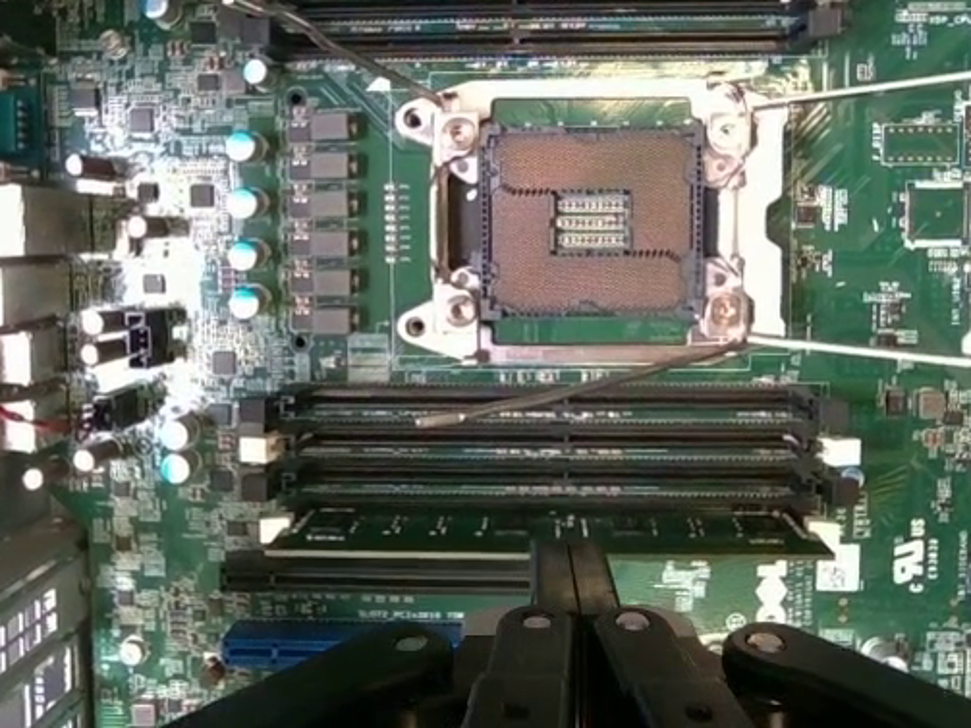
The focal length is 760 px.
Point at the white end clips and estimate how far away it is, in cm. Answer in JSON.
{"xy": [273, 530], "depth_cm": 19.5}
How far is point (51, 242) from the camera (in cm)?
19.5
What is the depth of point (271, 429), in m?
0.206
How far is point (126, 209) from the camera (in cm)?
21.2
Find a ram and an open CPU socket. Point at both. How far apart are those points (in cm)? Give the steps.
Ram: pixel (375, 530), depth: about 19.4 cm
Open CPU socket: pixel (595, 217), depth: about 20.5 cm
Offset across the image: about 9.9 cm
Depth offset = 20.5 - 19.4 = 1.1 cm
Total distance = sqrt(offset across the image^2 + depth offset^2) = sqrt(9.9^2 + 1.1^2) = 10.0 cm
